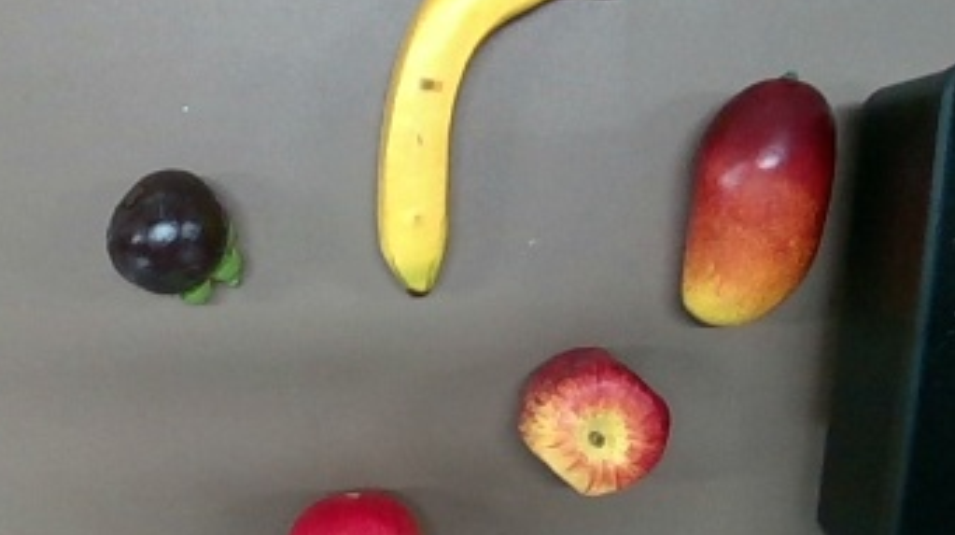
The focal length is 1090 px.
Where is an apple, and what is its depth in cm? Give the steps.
Position in the image: (592, 421)
Edge pixels: (536, 370), (648, 472)
Apparent size = sqrt((648 - 536)^2 + (472 - 370)^2) = 151 px
Physical size: about 7.2 cm
Distance = focal length * physical size / apparent size = 1090 * 7.2 / 151 = 52.0 cm
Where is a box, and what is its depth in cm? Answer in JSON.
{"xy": [875, 315], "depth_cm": 49.1}
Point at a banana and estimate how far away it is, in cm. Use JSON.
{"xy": [435, 105], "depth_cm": 52.2}
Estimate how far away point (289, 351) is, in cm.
58.6
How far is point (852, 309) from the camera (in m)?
0.529
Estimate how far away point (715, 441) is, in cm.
57.5
